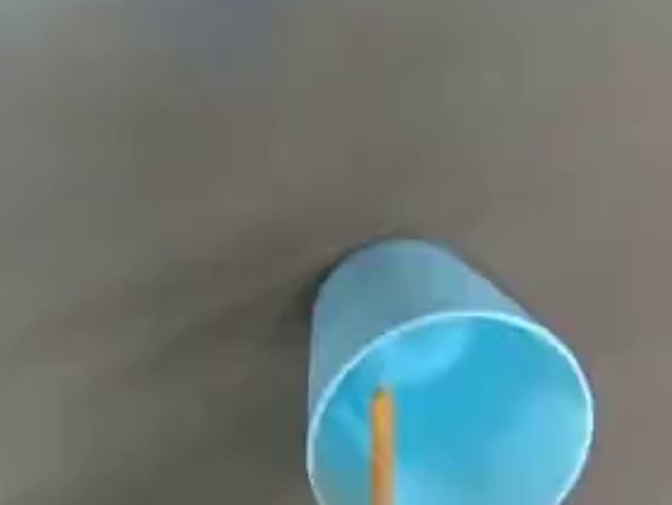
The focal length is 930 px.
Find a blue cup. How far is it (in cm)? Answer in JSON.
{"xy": [496, 400], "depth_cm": 29.5}
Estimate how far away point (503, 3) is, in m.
0.279
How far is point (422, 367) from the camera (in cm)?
31.8
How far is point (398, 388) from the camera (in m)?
0.319
